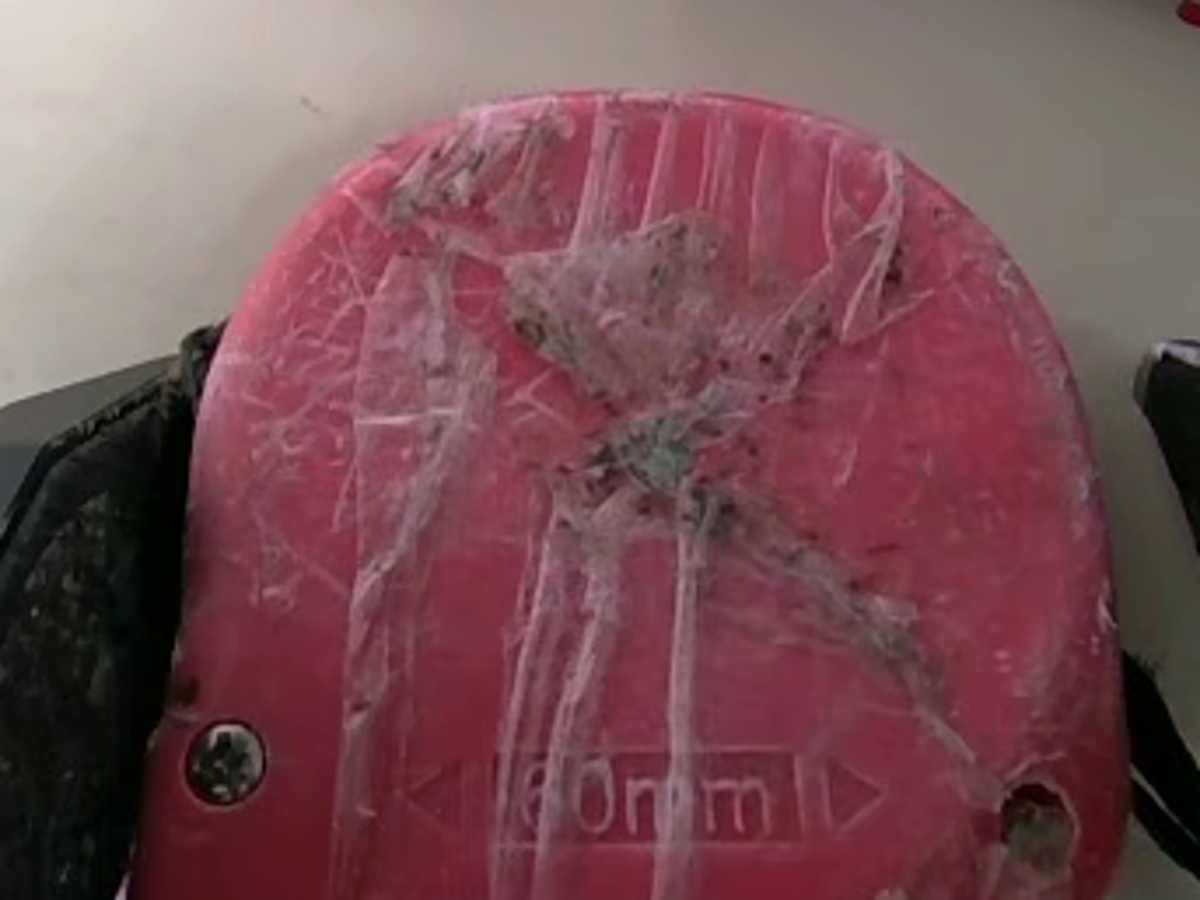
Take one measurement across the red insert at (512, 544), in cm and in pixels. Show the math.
Actual span ≈ 5.5 cm
Opposite edges: (190, 544), (1103, 544)
Span in pixels = 1103 − 190 = 913 px
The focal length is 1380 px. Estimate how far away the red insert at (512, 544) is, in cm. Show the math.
Depth = focal length × actual span ÷ span in pixels = 1380 × 5.5 ÷ 913 = 8.3 cm
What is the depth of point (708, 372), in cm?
8.6
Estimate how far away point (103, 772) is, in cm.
7.8
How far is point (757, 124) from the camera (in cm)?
9.4
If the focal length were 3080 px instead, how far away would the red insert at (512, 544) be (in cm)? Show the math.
Depth = focal length × actual span ÷ span in pixels = 3080 × 5.5 ÷ 913 = 18.6 cm
